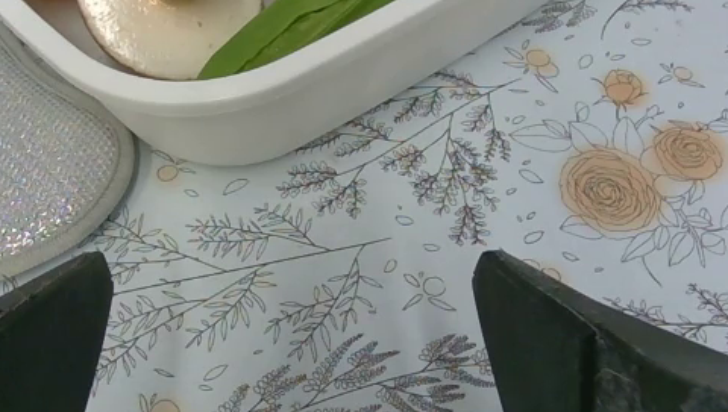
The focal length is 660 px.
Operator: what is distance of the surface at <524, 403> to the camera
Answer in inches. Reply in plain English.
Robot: Seen from the camera, the surface at <524, 403> lies at a depth of 4.9 in.
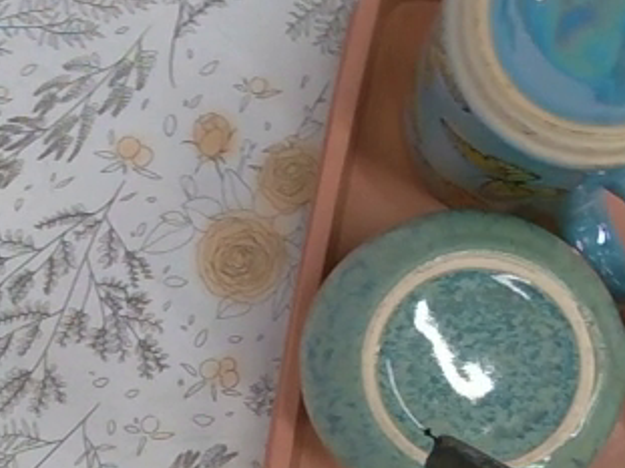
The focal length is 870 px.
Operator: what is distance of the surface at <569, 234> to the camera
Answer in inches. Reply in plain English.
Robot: Seen from the camera, the surface at <569, 234> lies at a depth of 12.5 in.
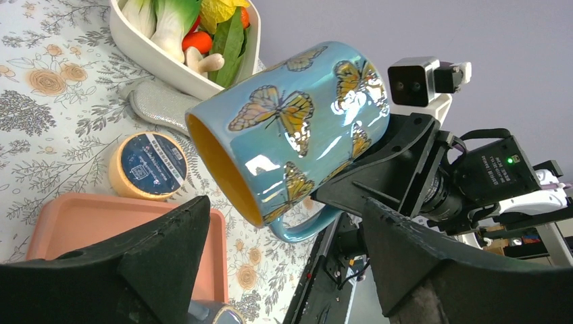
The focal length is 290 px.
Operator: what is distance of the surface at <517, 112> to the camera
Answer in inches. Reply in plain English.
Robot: Seen from the camera, the surface at <517, 112> lies at a depth of 27.7 in.
